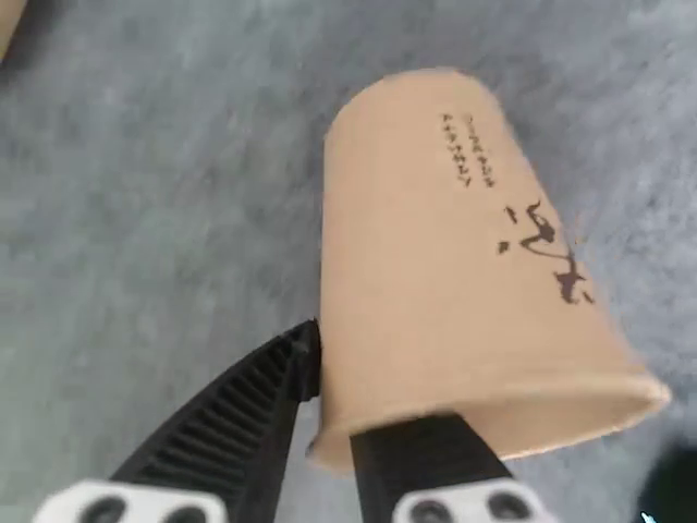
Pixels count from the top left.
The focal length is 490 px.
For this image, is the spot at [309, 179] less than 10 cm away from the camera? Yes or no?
No.
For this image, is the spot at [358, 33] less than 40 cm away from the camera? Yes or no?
Yes.
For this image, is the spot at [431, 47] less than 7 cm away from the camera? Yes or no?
No.
